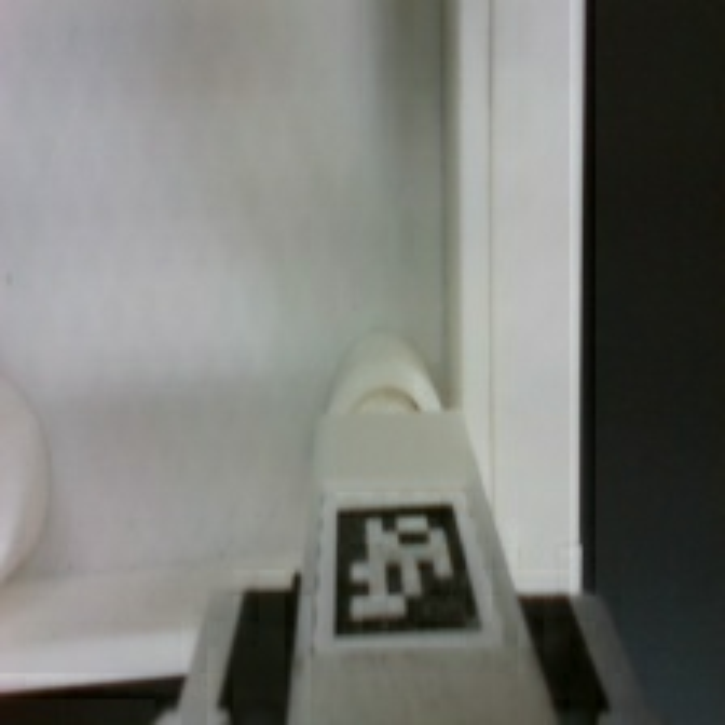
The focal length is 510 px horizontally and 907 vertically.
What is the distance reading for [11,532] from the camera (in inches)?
5.67

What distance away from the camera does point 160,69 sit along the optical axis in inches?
5.66

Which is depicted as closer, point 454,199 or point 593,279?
point 454,199

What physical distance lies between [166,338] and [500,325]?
0.314 feet

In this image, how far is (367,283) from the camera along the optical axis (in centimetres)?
15.0

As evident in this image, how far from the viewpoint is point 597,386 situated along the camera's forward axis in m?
0.154

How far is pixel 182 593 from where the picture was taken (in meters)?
0.147

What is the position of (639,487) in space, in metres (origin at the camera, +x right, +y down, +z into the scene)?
(0.083, 0.023, 0.158)

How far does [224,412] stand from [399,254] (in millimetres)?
59

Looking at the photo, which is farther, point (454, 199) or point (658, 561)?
point (658, 561)

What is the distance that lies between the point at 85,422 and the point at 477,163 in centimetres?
12.1

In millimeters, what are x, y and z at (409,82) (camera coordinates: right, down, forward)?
(12, -43, 144)

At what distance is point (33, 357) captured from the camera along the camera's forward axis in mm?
152

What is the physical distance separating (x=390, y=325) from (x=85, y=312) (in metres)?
0.089

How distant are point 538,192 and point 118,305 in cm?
11.8

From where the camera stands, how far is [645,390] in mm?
154

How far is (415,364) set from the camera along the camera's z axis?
137 mm

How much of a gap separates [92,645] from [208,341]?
0.054m

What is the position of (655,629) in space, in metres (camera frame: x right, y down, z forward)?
(0.091, 0.049, 0.163)

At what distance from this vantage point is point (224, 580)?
0.152 meters
